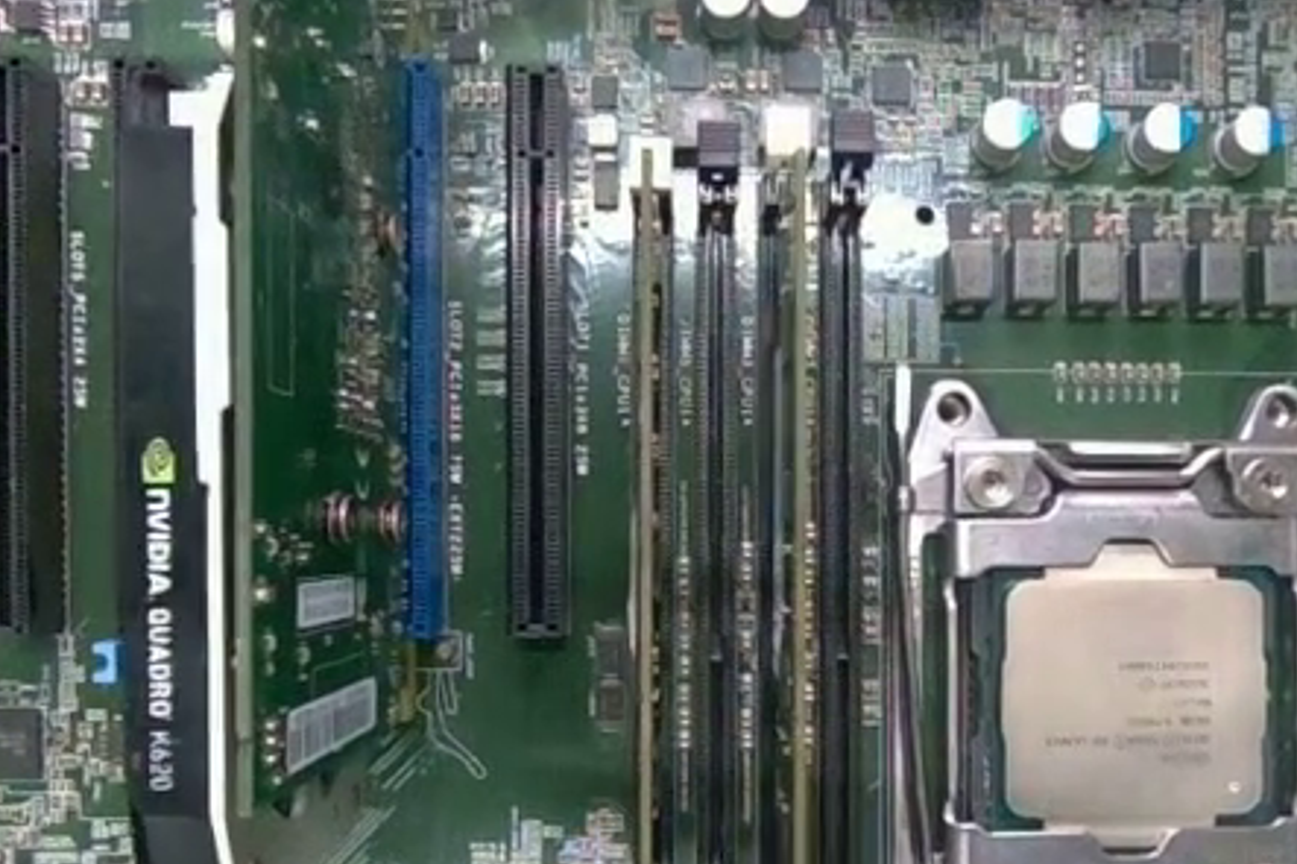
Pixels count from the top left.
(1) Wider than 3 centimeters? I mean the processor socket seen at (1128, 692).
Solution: Yep.
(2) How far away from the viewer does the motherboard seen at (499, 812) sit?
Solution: Roughly 19.0 centimeters.
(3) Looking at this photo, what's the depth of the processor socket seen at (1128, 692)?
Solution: Roughly 18.8 centimeters.
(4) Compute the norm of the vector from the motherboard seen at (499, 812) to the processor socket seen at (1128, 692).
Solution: Roughly 10.4 centimeters.
